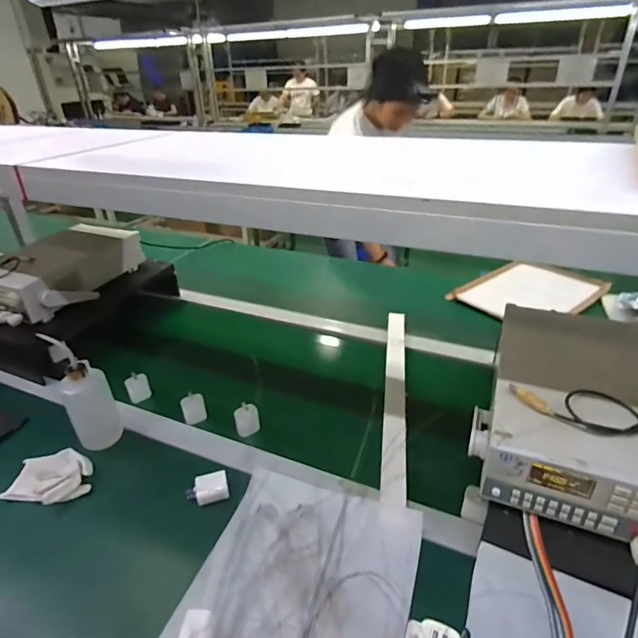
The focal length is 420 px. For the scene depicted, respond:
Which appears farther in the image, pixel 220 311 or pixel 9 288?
pixel 220 311

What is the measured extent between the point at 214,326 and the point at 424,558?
0.90 m

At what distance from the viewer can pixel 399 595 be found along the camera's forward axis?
1.764 ft

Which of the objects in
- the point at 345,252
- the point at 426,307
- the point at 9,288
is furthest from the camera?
the point at 345,252

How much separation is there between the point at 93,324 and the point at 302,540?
0.75 meters

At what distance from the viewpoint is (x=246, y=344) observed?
4.376 ft

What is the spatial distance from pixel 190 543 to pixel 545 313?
2.436 feet

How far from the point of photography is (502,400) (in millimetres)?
544

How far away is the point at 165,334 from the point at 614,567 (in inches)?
42.52

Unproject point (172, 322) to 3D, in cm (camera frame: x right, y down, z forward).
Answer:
(-41.8, 1.0, 120.9)

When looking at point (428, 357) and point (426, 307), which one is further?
point (426, 307)

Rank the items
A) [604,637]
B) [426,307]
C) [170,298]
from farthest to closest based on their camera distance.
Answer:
[426,307], [170,298], [604,637]

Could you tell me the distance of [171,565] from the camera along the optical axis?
747 millimetres

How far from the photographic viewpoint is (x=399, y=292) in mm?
1426

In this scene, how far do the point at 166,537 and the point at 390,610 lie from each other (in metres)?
0.42

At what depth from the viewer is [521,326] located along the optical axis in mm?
699

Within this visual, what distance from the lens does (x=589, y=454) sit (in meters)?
0.48

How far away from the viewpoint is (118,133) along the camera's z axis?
1.16 m

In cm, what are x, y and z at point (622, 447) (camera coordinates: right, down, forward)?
(33.7, 14.3, 47.7)

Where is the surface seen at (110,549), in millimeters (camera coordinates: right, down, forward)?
(-345, 380, 712)

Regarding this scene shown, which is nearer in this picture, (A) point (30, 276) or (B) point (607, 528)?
(B) point (607, 528)

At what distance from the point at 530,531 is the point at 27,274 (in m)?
1.03

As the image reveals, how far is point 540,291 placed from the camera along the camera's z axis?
1181 millimetres
